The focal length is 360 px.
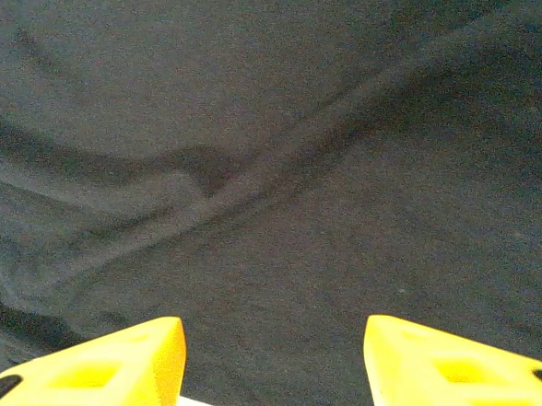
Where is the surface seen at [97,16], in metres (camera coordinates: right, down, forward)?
(-0.092, -0.099, 0.188)

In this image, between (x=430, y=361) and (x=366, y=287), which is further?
(x=366, y=287)

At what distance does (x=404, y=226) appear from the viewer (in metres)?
0.149

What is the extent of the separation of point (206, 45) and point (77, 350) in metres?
0.141

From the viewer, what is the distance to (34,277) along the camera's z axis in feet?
0.781

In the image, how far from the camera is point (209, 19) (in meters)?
0.165

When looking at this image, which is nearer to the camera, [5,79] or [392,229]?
[392,229]

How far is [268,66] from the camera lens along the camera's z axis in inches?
6.25

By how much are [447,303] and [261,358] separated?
93 millimetres

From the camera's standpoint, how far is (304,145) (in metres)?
0.158

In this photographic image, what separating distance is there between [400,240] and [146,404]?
115mm

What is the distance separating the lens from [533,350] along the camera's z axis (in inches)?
5.42

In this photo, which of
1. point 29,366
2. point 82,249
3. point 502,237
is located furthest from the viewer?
point 82,249

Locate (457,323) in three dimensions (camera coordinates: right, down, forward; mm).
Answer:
(76, 49, 147)

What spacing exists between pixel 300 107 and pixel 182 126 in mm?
62

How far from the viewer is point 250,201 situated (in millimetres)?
172

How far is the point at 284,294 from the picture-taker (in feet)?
0.570

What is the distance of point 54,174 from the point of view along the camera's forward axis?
0.215 meters

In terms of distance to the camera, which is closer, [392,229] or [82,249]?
[392,229]

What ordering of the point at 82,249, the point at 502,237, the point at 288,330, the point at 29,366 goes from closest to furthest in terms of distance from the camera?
the point at 29,366 < the point at 502,237 < the point at 288,330 < the point at 82,249

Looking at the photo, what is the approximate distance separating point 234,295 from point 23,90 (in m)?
0.178

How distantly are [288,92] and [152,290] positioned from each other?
0.429 ft

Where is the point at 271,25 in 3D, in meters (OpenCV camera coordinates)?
(0.000, -0.077, 0.156)
